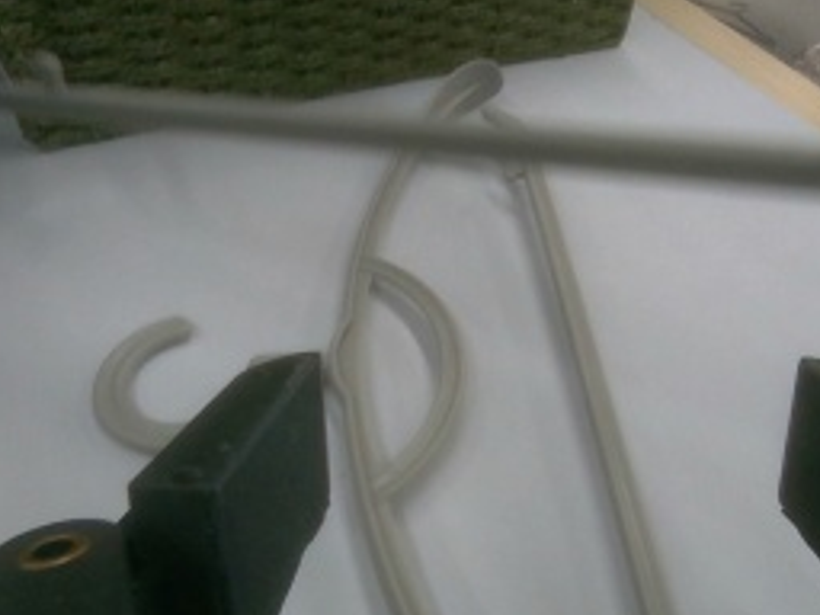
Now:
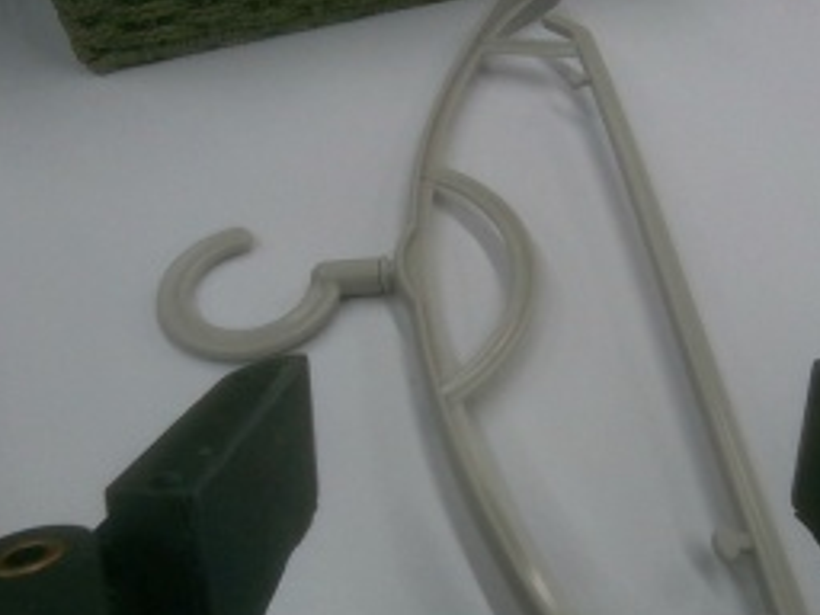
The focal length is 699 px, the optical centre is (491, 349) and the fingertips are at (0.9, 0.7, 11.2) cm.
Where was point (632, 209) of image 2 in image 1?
[558, 302]
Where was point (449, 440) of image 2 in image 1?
[374, 536]
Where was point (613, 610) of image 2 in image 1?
out of view
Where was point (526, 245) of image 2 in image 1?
[456, 337]
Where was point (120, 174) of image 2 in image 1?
[60, 257]
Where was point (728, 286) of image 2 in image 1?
[645, 379]
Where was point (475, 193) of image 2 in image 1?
[409, 286]
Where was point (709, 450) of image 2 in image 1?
[619, 544]
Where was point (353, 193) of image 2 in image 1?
[292, 283]
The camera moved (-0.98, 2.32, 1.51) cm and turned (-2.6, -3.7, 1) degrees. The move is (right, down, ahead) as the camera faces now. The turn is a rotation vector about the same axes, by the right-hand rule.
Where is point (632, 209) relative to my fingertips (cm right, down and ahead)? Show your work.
In image 1: (558, 302)
Lens distortion: small
Corrected for the turn = (558, 302) rotated by (2.6, 3.7, -1) degrees = (603, 268)
Shift in y = 268 − 209 = 59 px
Pixels from centre = 268 − 349 = -81 px
Depth = (focal length × move down − pixels from centre × move ahead) / shift = (699 × 2.32 − (-81) × 1.51) / 59 = (1621.68 − (-122.31)) / 59 = 1743.99 / 59 = 29.6 cm
Right of the camera = (x − centre x) × depth / focal length = (632 − 491) × 29.6 / 699 = 6.0 cm
Down from the camera = (y − centre y) × depth / focal length = (209 − 349) × 29.6 / 699 = -5.9 cm
Offset = (right, down, depth) − fingertips = (6.0, -5.9, 29.6) − (0.9, 0.7, 11.2) = (5.1, -6.6, 18.4) cm
Would the fingertips close on that exact spot? no
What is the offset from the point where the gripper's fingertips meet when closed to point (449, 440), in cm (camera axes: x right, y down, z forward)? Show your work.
In image 1: (374, 536)
Lens distortion: small
Corrected for the turn = (374, 536) rotated by (2.6, 3.7, -1) degrees = (424, 503)
Shift in y = 503 − 440 = 63 px
Pixels from centre = 503 − 349 = 154 px
Depth = (focal length × move down − pixels from centre × move ahead) / shift = (699 × 2.32 − 154 × 1.51) / 63 = (1621.68 − 232.54) / 63 = 1389.14 / 63 = 22.0 cm
Right of the camera = (x − centre x) × depth / focal length = (449 − 491) × 22.0 / 699 = -1.3 cm
Down from the camera = (y − centre y) × depth / focal length = (440 − 349) × 22.0 / 699 = 2.9 cm
Offset = (right, down, depth) − fingertips = (-1.3, 2.9, 22.0) − (0.9, 0.7, 11.2) = (-2.2, 2.2, 10.8) cm
Would the fingertips close on that exact spot? no
